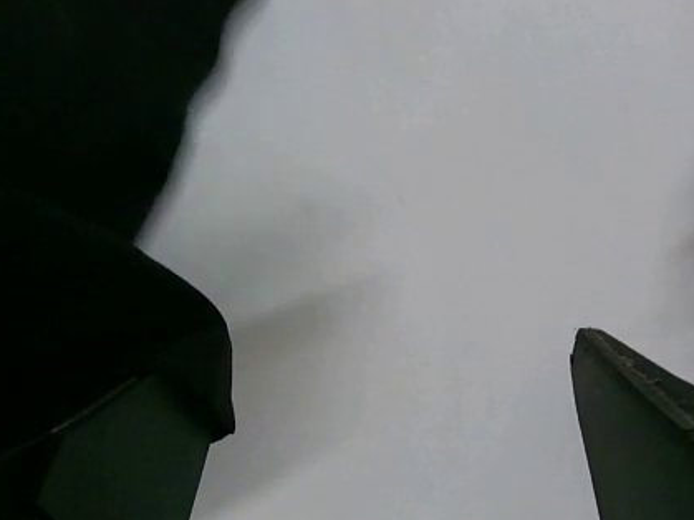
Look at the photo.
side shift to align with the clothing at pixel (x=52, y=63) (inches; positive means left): 3.0
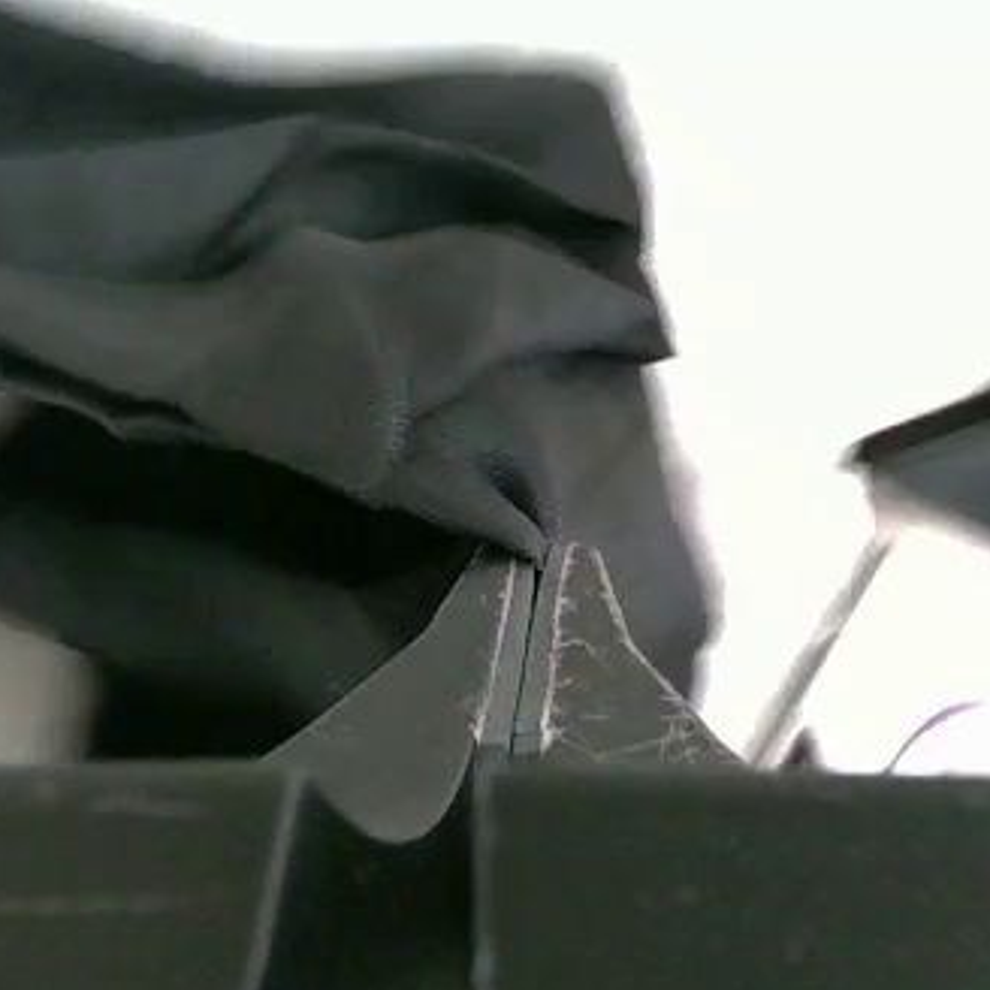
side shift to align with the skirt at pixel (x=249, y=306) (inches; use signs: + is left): 2.7
